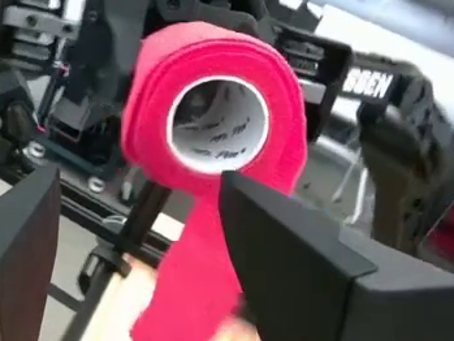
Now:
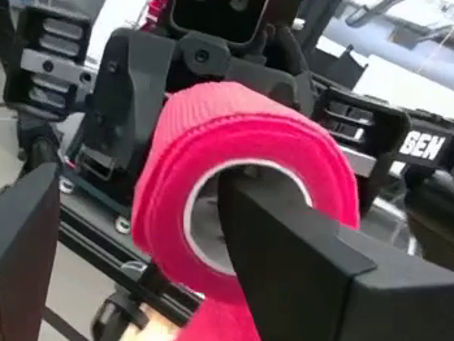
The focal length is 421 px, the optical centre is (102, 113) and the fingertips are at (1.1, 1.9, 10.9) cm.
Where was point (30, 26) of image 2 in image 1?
out of view
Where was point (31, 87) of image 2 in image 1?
[14, 43]
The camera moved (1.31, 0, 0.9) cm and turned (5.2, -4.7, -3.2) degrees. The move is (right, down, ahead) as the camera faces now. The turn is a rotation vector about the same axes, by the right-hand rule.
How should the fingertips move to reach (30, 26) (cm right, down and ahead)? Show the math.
Match in image 1: out of view, so can't triangulate
Depth ≈ 21.7 cm
Right of the camera = (x − centre x) × depth ÷ focal length = (30 − 102) × 21.7 ÷ 421 = -3.7 cm
Down from the camera = (y − centre y) × depth ÷ focal length = (26 − 113) × 21.7 ÷ 421 = -4.5 cm
Offset = (right, down, depth) − fingertips = (-3.7, -4.5, 21.7) − (1.1, 1.9, 10.9) = (-4.8, -6.4, 10.8) cm
Between the fingers? no
